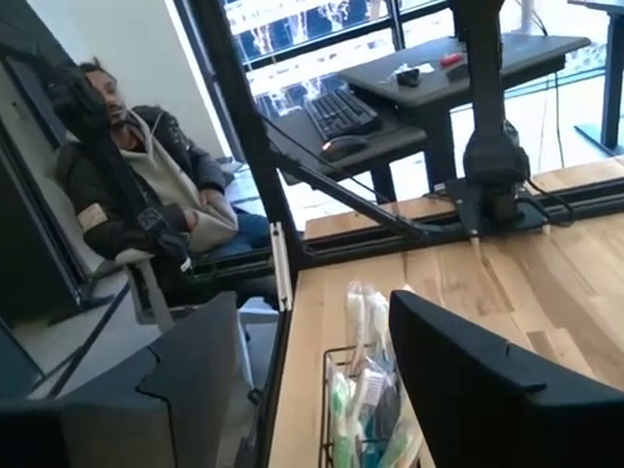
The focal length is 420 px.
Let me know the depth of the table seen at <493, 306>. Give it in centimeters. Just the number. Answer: 58.6
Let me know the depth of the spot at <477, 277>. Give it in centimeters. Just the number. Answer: 64.4
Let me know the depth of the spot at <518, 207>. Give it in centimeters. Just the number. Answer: 70.7
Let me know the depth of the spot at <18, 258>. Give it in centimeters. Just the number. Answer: 235.9
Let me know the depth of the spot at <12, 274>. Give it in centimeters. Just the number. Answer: 239.5
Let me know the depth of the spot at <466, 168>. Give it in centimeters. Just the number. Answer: 68.9
